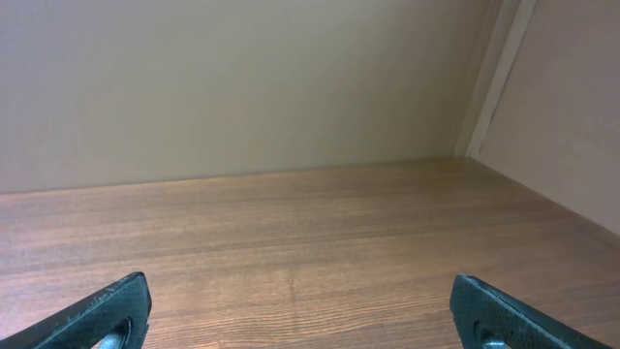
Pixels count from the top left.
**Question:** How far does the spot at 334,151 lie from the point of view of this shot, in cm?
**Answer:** The camera depth at the spot at 334,151 is 65.3 cm.

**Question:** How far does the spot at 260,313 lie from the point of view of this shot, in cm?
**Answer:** The camera depth at the spot at 260,313 is 32.3 cm.

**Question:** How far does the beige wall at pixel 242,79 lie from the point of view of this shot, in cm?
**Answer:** The camera depth at the beige wall at pixel 242,79 is 54.2 cm.

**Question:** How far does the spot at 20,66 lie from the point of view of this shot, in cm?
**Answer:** The camera depth at the spot at 20,66 is 46.3 cm.

